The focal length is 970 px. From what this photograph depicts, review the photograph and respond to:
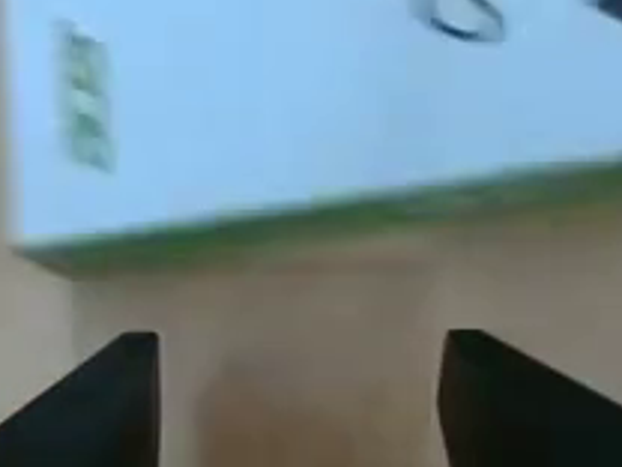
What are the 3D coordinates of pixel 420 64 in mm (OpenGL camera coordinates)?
(13, 20, -117)

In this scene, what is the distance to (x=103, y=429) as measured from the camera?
7.9 centimetres

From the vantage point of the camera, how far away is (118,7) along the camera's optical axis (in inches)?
4.85

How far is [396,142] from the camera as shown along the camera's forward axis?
115 mm

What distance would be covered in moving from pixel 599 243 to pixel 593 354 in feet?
0.04

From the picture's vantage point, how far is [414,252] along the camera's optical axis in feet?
0.41

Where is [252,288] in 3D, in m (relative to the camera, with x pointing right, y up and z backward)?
(-0.008, -0.007, -0.127)

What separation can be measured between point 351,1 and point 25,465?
0.07m

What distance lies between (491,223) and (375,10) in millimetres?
31

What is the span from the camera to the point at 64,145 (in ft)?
0.39

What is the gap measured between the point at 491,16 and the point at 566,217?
0.088 feet

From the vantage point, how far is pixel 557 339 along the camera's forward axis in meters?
0.12

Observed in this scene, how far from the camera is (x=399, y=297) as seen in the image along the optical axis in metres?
0.12

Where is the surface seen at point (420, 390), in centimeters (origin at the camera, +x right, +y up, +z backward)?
(1.3, -1.9, -12.2)

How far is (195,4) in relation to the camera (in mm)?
122

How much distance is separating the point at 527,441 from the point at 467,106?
1.77 inches

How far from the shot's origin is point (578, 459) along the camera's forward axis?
77mm

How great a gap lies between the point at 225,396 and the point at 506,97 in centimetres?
5.1
